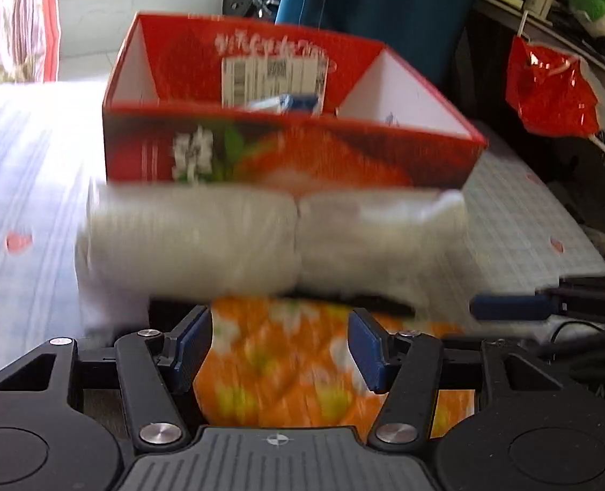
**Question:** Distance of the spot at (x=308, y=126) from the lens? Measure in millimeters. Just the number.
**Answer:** 262

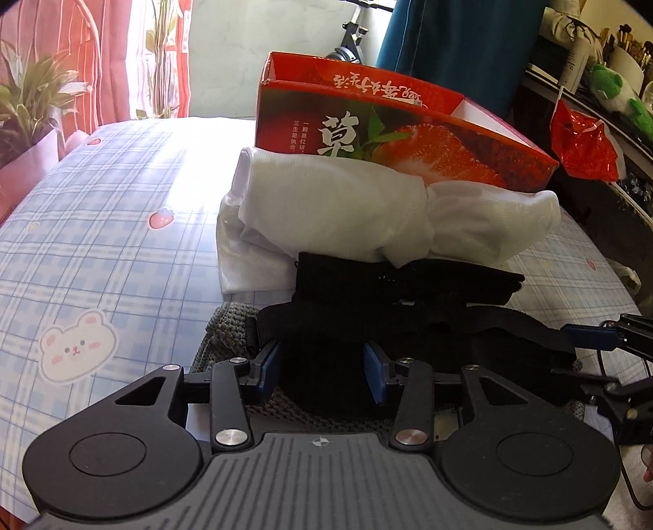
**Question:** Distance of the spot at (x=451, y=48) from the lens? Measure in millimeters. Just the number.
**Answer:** 415

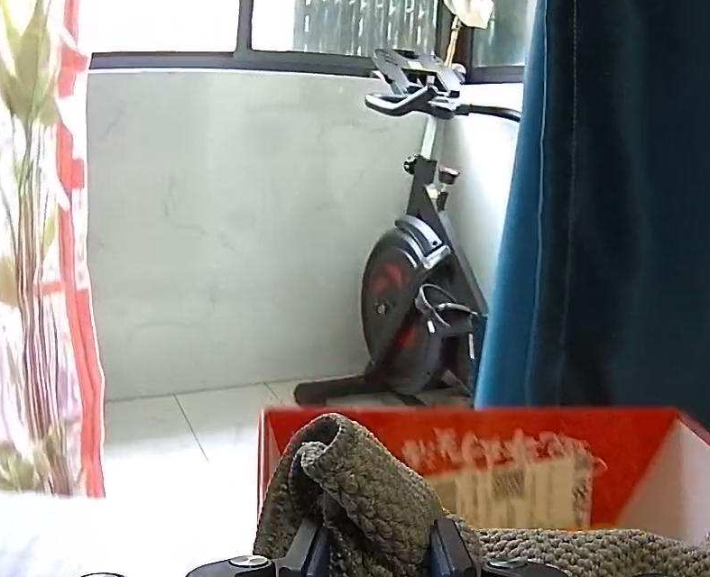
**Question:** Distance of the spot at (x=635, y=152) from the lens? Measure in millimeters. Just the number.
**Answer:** 530

